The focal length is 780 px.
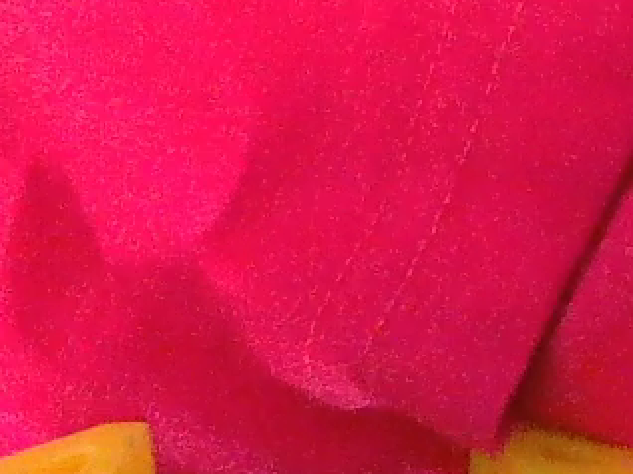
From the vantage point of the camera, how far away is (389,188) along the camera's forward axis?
95 mm

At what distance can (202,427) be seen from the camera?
0.339 ft

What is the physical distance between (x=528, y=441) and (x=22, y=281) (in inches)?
2.72

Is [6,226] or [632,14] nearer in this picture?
[632,14]

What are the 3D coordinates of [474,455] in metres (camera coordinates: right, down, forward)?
(0.018, 0.025, 0.093)

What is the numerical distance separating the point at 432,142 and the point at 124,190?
0.134ft

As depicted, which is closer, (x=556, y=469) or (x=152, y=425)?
(x=556, y=469)

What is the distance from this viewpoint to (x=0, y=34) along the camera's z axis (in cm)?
10.4

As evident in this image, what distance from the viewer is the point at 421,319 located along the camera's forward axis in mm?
93

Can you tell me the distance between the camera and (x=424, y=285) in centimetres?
9.3

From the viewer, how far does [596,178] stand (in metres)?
0.087

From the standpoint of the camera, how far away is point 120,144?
10.3 centimetres

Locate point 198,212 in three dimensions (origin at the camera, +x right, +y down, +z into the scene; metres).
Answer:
(-0.015, -0.003, 0.101)

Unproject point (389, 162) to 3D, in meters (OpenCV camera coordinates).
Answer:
(0.009, -0.009, 0.095)

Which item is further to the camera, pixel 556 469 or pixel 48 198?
pixel 48 198

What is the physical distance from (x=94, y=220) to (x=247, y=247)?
0.022 m

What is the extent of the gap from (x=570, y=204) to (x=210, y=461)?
0.182 feet

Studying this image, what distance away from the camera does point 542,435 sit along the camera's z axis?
0.086 meters

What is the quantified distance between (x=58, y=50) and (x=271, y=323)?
0.047 metres

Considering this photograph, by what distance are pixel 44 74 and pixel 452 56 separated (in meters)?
0.055

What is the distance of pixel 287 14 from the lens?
3.85 inches
